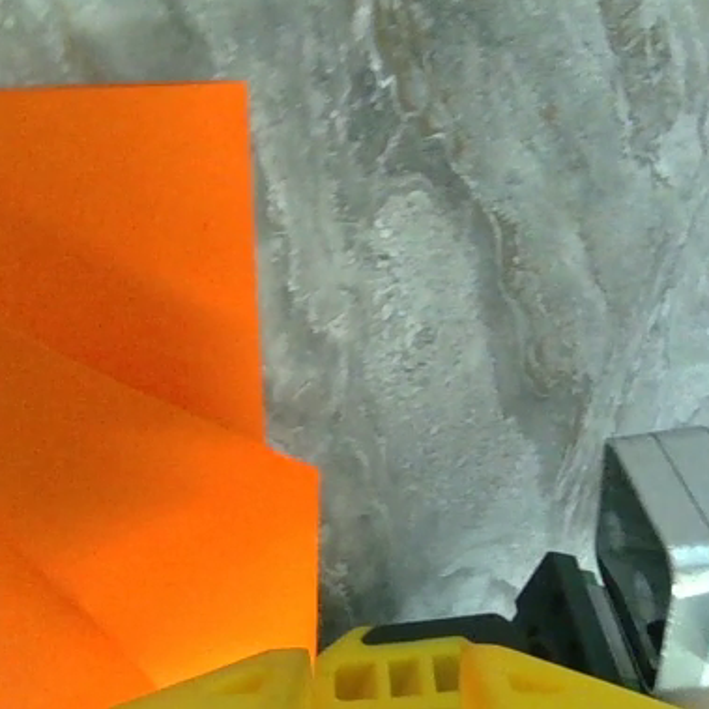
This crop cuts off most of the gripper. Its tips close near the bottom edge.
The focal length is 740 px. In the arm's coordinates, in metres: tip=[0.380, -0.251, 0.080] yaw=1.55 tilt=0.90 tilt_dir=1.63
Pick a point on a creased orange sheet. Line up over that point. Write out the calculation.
Creased orange sheet: pixel (36, 517)
Spot straight below the gripper: (124, 540)
Error right in the image: about -0.013 m
Error up in the image: about 0.009 m
Image right, in the arm's axes = (cos(yaw), sin(yaw)) = (cos(1.55), sin(1.55)) = (0.021, 1.000)
Image up, in the arm's axes = (-sin(yaw), cos(yaw)) = (-1.000, 0.021)
Move = error right * image right + error up * image up = -0.013 * (0.021, 1.000) + 0.009 * (-1.000, 0.021) = (-0.009, -0.013) m
Goal = tip + move = (0.380, -0.251) + (-0.009, -0.013) = (0.371, -0.264) m
Length of the move = sqrt((-0.009)^2 + (-0.013)^2) = 0.016 m
Lined up already (within 0.02 m)? 0.016 < 0.02, so yes
